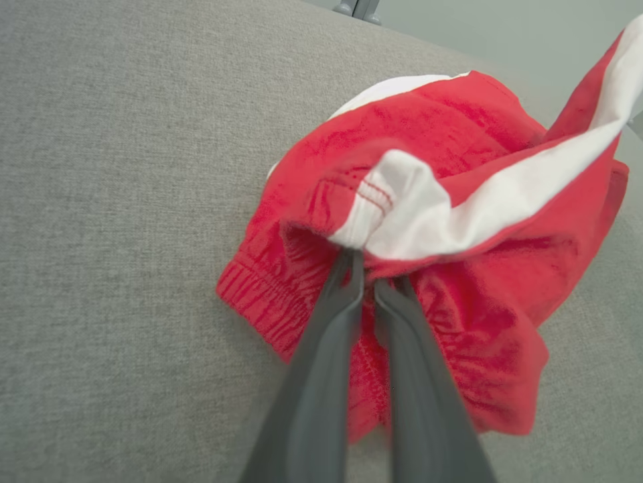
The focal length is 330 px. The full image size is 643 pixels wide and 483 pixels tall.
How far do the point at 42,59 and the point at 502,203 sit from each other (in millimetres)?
234

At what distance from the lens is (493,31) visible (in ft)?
2.23

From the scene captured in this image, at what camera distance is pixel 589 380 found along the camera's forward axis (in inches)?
7.46

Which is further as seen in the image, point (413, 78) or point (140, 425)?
point (413, 78)

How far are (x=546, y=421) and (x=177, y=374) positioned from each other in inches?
7.53

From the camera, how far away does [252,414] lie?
0.13 m

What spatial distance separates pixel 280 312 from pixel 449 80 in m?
0.24

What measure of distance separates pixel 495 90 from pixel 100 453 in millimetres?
343

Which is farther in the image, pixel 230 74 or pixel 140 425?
pixel 230 74

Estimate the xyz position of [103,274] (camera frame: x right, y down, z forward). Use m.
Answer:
(-0.086, 0.013, 0.137)

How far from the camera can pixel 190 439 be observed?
0.404 ft

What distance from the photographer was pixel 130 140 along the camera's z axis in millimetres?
167

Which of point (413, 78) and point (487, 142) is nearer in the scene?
point (487, 142)

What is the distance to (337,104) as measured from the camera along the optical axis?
0.23 m

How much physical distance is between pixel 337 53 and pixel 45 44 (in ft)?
0.63

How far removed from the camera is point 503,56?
2.388ft

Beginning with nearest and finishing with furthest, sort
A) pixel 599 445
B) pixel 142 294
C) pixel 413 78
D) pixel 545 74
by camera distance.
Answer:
1. pixel 142 294
2. pixel 599 445
3. pixel 413 78
4. pixel 545 74

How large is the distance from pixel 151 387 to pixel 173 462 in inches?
1.06

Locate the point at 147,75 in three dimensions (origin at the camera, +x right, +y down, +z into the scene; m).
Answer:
(-0.098, -0.094, 0.190)

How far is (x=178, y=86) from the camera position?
0.633 feet

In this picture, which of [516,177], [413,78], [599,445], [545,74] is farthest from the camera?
[545,74]

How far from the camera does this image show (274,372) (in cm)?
13.9

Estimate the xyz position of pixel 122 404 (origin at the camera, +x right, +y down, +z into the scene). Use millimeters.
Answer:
(-70, 57, 121)
